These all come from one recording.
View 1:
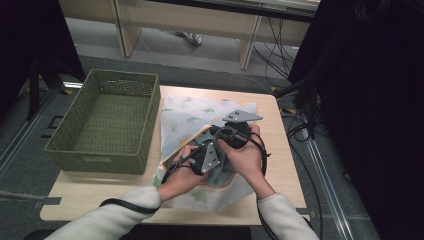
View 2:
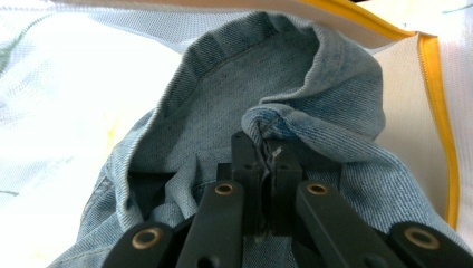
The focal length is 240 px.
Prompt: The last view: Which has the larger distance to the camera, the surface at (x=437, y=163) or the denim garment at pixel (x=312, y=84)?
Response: the surface at (x=437, y=163)

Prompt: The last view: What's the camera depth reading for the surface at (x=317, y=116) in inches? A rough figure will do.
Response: roughly 4 inches

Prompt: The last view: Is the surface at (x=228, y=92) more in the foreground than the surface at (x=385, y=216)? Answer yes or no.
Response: no

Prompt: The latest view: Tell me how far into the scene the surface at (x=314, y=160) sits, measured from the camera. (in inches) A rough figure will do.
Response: roughly 4 inches

